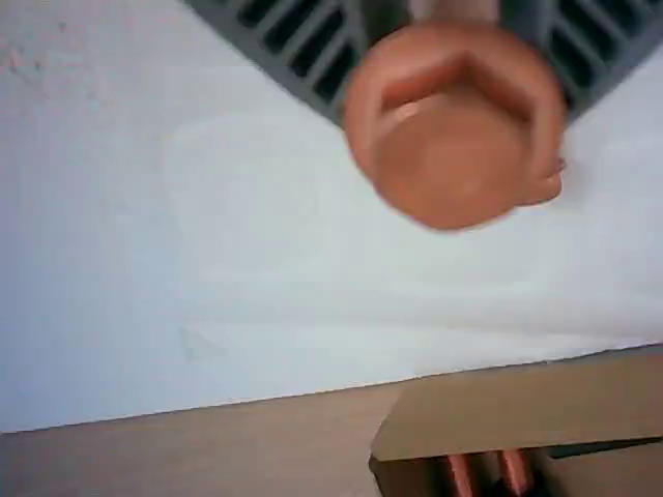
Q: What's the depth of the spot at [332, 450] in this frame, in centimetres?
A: 20.7 cm.
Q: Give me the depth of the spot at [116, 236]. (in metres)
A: 0.211 m.
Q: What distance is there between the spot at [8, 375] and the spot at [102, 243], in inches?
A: 3.1 in.
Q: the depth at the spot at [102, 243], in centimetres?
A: 21.3 cm.
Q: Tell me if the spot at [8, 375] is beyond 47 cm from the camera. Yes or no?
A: No.
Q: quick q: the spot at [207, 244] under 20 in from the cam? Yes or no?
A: Yes.
